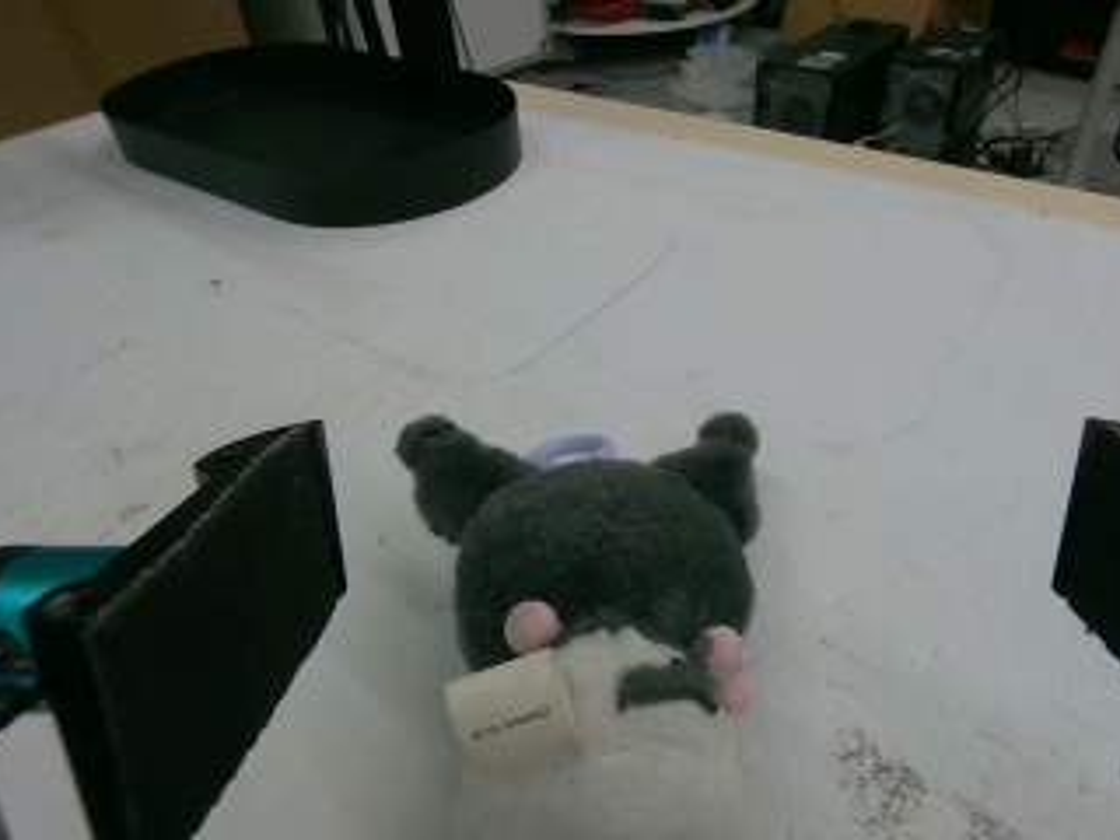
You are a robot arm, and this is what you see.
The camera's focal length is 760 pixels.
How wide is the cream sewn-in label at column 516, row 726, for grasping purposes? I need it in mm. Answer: 18 millimetres wide.
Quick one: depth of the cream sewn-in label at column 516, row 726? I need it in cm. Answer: Estimated at 11.6 centimetres.
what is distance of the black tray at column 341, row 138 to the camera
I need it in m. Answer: Looks like 0.467 metres.
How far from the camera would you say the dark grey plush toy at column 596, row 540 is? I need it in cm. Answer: Roughly 14.7 centimetres.
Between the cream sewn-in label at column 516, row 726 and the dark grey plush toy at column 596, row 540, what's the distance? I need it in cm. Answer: Somewhere around 4.1 centimetres.
